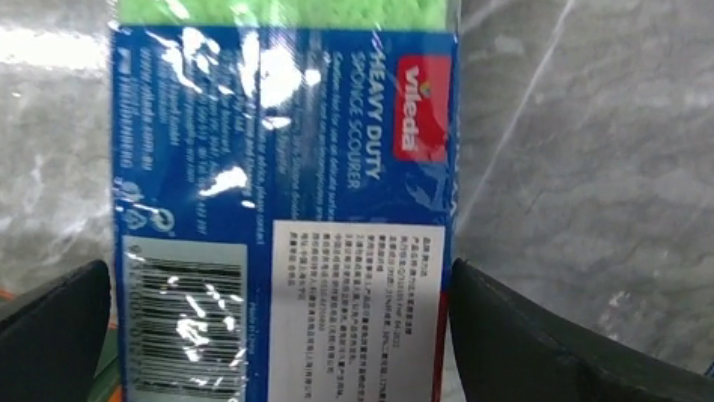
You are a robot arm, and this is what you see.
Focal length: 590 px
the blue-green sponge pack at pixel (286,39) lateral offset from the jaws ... Right by 0.3 centimetres.
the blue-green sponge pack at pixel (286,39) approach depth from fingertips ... 2.2 centimetres.
